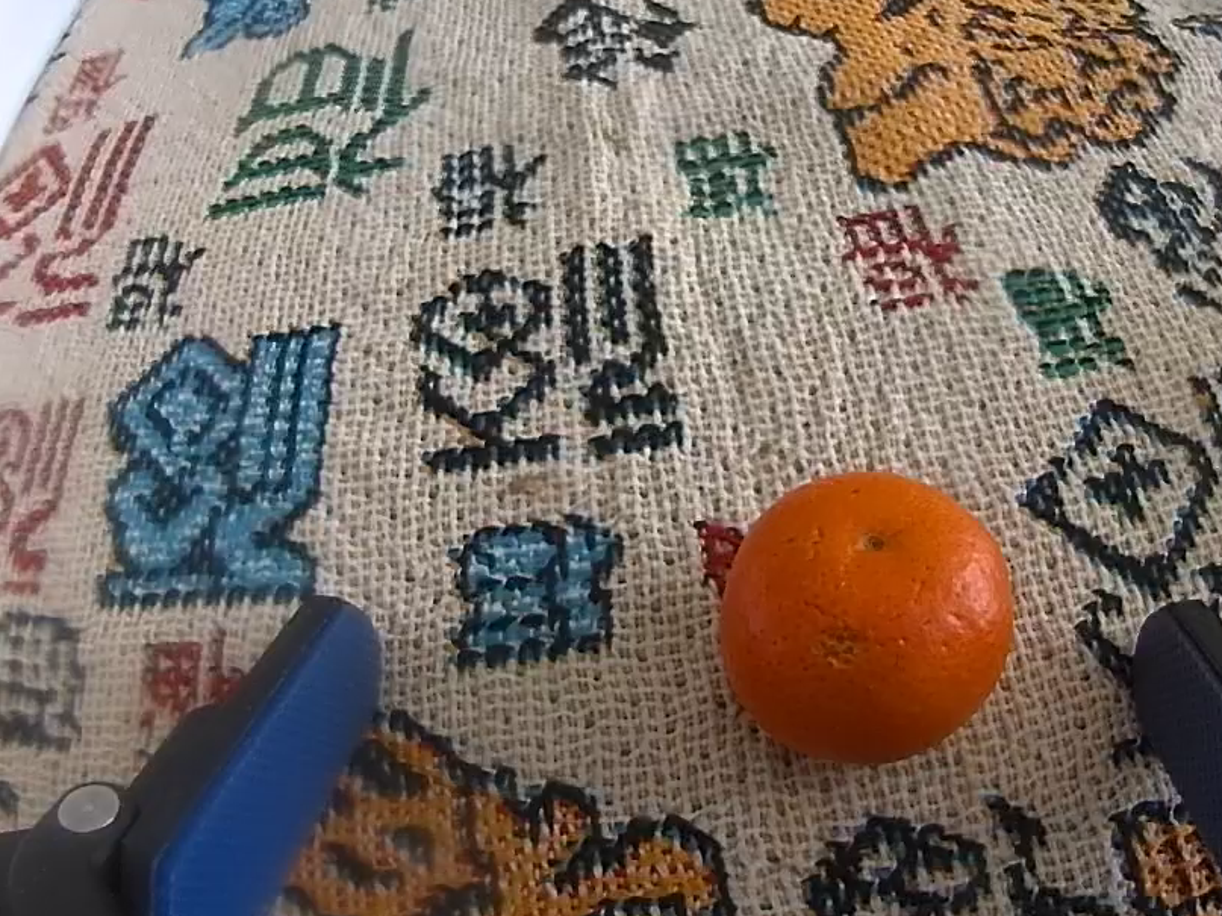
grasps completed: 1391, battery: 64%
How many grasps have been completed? 1391 grasps have been completed.
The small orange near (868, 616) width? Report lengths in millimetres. The span of the small orange near (868, 616) from edge to edge is 32 mm.
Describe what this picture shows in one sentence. A round orange citrus fruit sits on a beige woven cloth patterned with colourful character-like designs, with gripper fingers at the lower left and right edges.
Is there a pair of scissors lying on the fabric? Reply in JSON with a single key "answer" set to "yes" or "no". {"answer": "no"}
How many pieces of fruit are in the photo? There is one piece of fruit.
